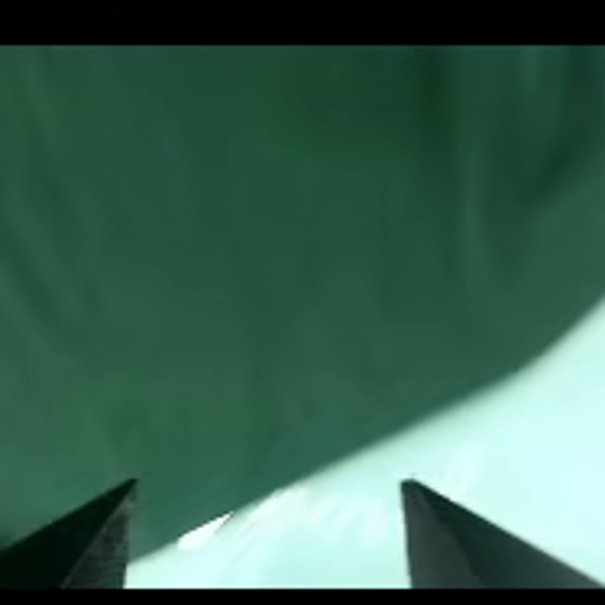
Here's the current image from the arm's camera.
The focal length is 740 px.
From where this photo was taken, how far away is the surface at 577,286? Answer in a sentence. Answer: The camera sees the surface at 577,286 at a depth of 9 inches.
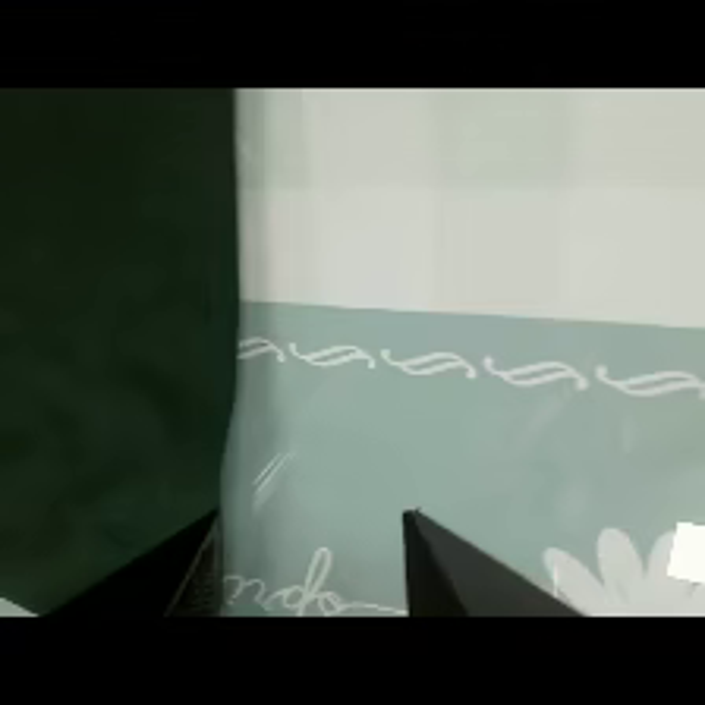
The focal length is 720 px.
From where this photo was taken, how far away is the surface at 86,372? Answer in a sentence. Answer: The camera sees the surface at 86,372 at a depth of 12 inches.
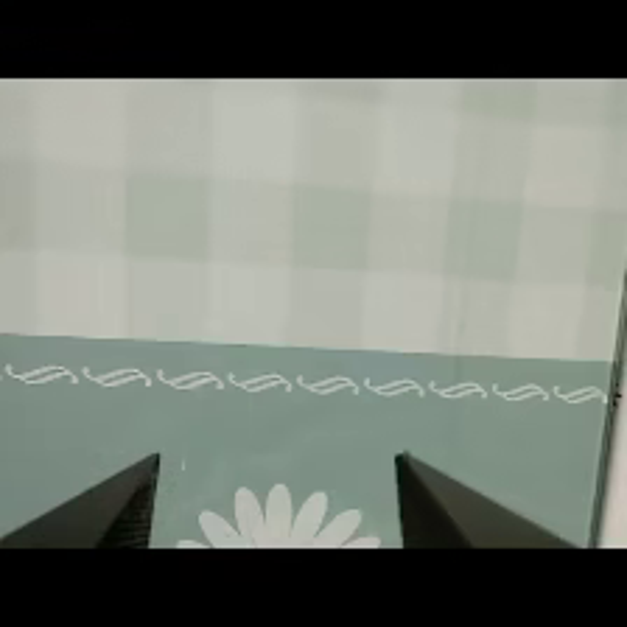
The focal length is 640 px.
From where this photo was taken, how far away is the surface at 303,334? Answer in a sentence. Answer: The camera sees the surface at 303,334 at a depth of 13 inches.
